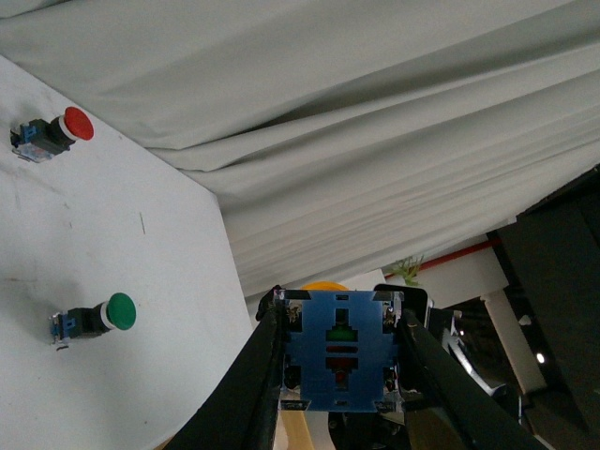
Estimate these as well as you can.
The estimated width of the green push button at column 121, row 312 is 2.8 centimetres.
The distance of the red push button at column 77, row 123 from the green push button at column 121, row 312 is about 21.2 centimetres.
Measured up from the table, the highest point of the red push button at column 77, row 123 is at 7.6 centimetres.
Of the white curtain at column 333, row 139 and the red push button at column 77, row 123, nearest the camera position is the red push button.
